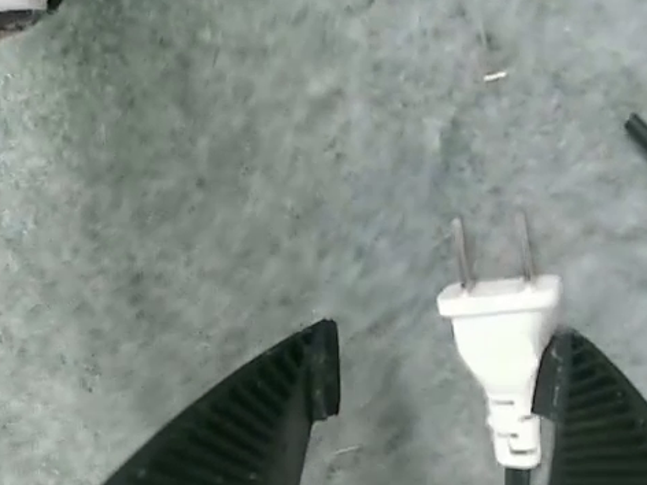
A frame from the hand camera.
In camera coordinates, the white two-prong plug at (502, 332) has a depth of 0.13 meters.
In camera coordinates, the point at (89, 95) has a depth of 0.17 meters.
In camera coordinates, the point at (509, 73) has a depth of 0.13 meters.
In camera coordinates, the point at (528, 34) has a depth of 0.13 meters.
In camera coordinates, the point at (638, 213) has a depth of 0.12 meters.
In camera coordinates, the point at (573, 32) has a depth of 0.12 meters.
